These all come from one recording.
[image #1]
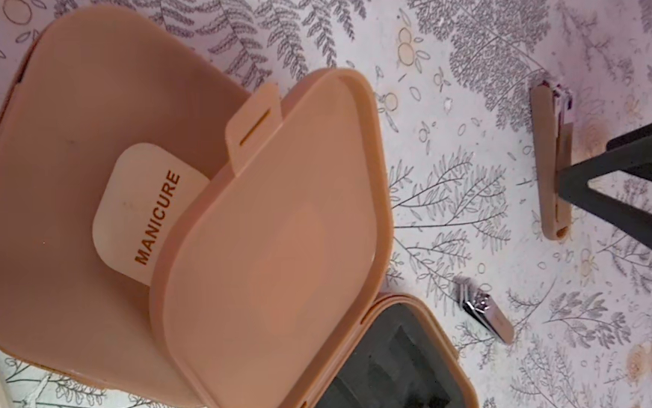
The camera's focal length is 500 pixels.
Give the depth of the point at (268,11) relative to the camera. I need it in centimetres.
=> 21.9 cm
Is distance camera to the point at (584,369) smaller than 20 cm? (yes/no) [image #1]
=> no
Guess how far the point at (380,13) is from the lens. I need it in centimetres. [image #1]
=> 26.0 cm
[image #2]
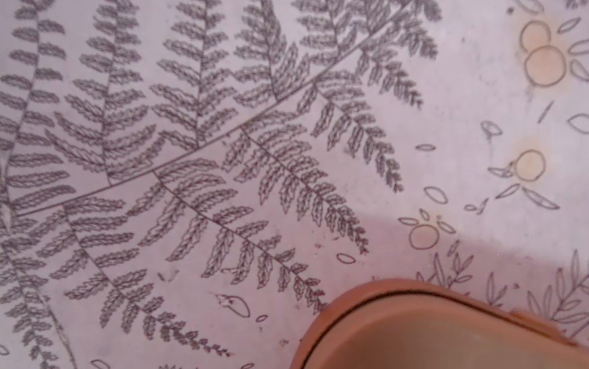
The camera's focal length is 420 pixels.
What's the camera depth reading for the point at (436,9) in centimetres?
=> 10.7 cm
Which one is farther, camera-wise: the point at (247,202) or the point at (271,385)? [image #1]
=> the point at (271,385)
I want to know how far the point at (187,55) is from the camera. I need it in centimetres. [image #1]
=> 16.4 cm
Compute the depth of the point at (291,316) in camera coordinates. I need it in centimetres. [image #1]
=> 18.3 cm
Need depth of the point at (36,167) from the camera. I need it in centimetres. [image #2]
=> 10.9 cm
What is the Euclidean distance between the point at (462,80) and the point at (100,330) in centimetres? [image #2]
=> 10.9 cm
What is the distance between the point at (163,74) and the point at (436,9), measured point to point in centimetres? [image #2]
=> 6.8 cm
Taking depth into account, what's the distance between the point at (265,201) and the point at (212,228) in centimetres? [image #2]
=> 1.5 cm
